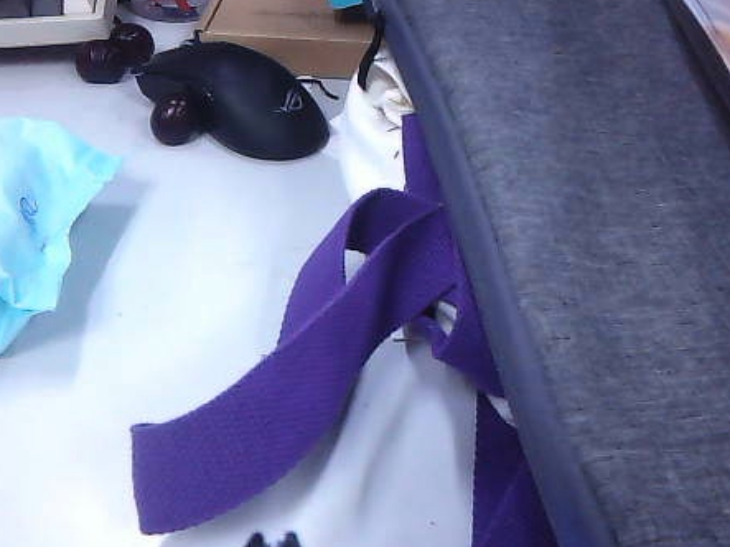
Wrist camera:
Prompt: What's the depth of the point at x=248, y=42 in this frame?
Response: about 0.475 m

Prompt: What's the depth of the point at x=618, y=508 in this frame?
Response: about 0.167 m

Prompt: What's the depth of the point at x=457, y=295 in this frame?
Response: about 0.241 m

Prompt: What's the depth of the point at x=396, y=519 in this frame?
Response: about 0.240 m

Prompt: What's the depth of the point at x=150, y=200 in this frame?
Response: about 0.370 m

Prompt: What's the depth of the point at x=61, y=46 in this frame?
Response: about 0.505 m

